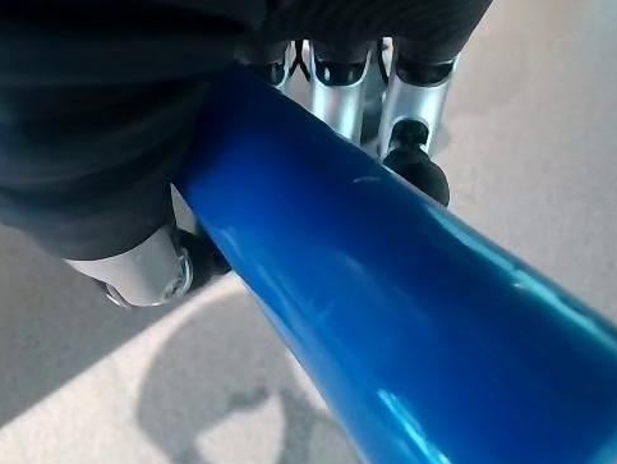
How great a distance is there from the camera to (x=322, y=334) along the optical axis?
0.076 metres

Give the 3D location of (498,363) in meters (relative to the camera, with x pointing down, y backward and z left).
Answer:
(0.022, -0.067, -0.031)

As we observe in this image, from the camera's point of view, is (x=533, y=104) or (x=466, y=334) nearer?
(x=466, y=334)

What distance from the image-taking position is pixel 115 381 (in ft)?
1.284

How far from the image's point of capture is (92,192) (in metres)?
0.073

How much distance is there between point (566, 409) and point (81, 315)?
0.478 m

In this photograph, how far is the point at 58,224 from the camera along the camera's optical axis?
7.5 cm

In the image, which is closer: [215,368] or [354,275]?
[354,275]

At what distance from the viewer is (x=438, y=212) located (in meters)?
0.083

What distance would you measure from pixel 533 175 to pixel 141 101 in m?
0.550

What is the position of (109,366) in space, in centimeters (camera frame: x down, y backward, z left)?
(13.8, -40.1, 20.5)

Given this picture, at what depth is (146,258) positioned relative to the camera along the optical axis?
0.099 metres

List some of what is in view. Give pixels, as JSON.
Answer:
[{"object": "glossy blue crank handle", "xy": [406, 316]}]

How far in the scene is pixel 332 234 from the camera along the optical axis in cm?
8.1

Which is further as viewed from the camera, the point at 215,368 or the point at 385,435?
the point at 215,368

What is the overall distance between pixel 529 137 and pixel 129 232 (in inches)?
23.63

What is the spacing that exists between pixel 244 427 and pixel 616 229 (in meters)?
0.446

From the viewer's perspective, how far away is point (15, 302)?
452 mm
